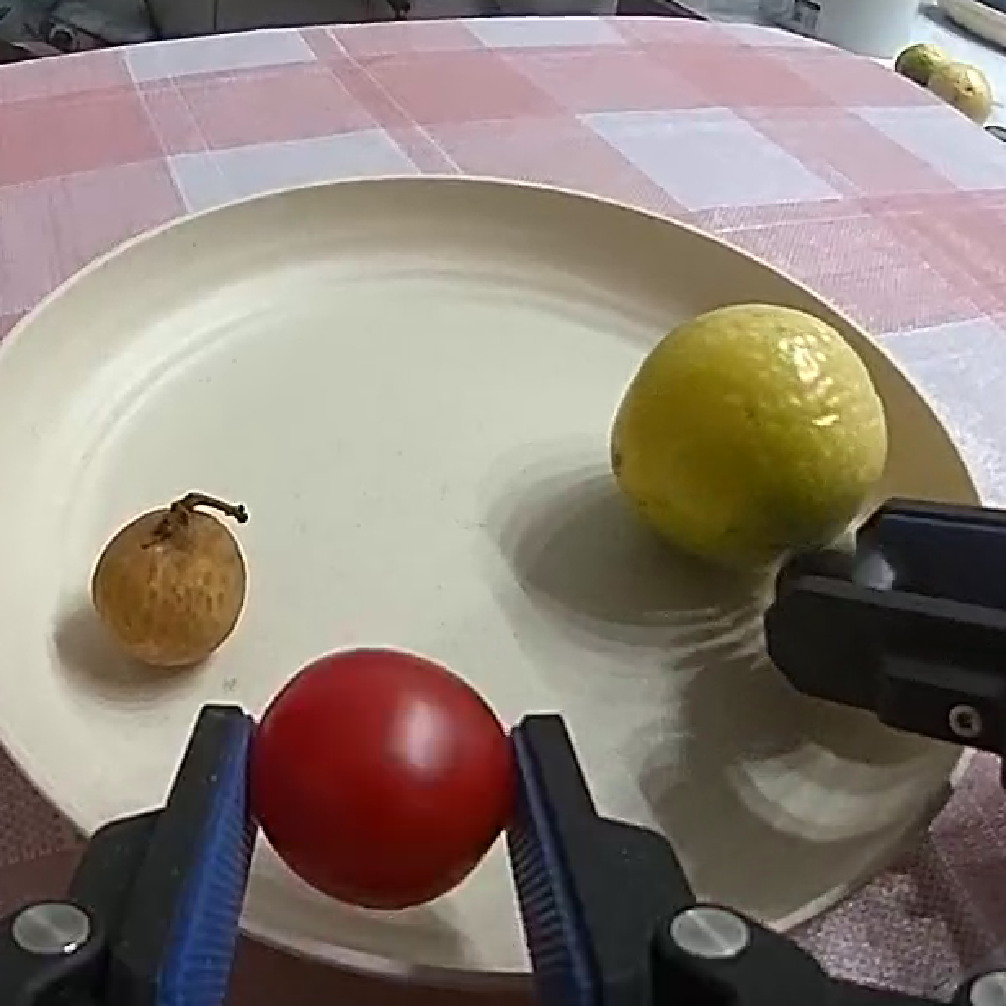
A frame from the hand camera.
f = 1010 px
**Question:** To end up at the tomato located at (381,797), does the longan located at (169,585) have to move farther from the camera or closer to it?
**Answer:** Closer.

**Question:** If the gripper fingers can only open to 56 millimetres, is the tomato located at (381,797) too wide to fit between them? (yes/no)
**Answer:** No.

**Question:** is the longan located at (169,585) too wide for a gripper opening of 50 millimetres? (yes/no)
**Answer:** No.

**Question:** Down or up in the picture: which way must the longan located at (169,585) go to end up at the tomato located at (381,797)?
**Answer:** Down.

